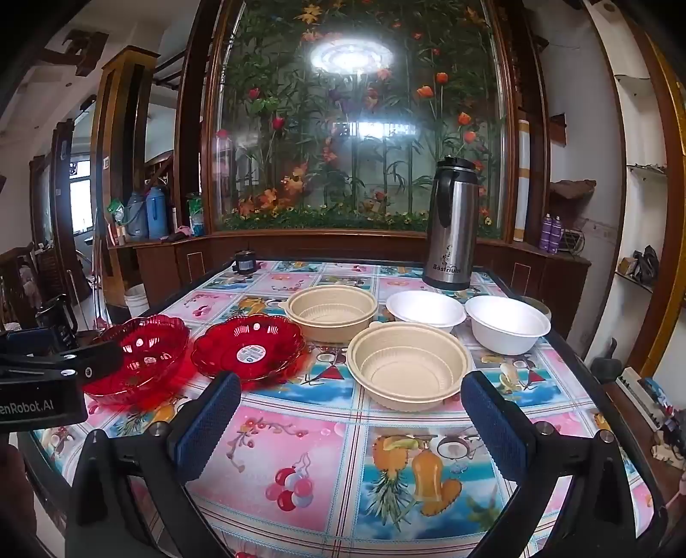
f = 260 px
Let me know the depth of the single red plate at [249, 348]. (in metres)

Roughly 0.368 m

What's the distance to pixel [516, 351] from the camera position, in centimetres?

Roughly 32.9 cm

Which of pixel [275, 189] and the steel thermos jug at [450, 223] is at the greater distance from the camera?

Pixel [275, 189]

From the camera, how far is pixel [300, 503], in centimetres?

Roughly 16.3 cm

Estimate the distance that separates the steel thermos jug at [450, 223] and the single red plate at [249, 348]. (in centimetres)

Roughly 47.5 cm

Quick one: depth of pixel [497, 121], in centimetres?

Roughly 112.0 cm

